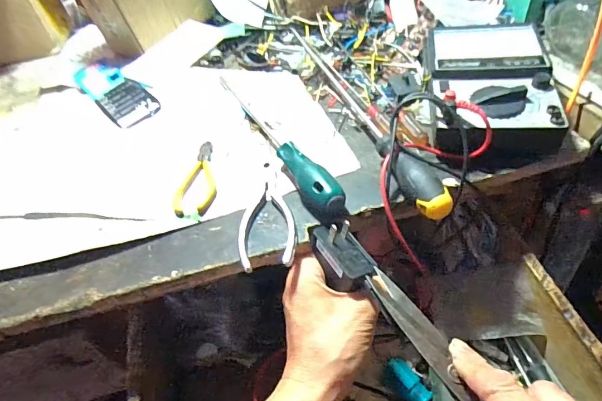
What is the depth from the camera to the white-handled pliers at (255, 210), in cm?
34.3
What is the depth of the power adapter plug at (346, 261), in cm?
31.6
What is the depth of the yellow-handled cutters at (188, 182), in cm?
38.9
